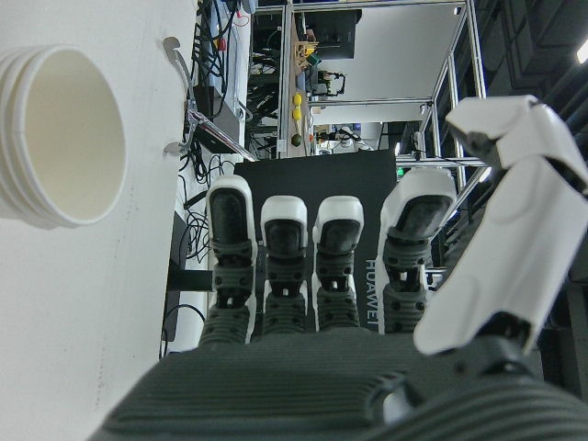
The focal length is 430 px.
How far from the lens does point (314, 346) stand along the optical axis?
8.4 centimetres

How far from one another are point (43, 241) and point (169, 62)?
36.0 cm

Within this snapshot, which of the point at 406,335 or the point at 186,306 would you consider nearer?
the point at 406,335

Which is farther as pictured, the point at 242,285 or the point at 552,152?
the point at 242,285

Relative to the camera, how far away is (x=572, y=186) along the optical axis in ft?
0.241

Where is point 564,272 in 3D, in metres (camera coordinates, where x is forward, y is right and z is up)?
(0.073, 0.046, -0.008)

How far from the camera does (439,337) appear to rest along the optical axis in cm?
7.4

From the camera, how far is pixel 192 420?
69 millimetres

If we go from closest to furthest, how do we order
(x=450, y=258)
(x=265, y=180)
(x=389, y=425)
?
1. (x=389, y=425)
2. (x=450, y=258)
3. (x=265, y=180)

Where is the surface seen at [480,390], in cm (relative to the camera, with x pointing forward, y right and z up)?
(6.1, 2.7, -2.4)

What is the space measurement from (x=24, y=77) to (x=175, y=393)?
14.6cm

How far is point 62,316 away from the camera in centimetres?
37.0

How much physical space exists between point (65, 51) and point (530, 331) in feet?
0.659

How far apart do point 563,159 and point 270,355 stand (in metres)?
0.064

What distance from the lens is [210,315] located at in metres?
0.170

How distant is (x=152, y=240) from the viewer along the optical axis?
0.545m

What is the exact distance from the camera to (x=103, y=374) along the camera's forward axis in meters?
0.433

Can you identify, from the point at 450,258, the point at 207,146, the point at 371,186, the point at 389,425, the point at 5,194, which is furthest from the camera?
the point at 207,146

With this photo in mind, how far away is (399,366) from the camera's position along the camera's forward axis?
2.97 inches

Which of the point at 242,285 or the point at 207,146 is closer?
the point at 242,285

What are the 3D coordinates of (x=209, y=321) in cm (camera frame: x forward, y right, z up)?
(16.8, -3.4, -3.8)

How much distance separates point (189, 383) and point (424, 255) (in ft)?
0.358

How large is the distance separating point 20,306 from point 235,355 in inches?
12.26
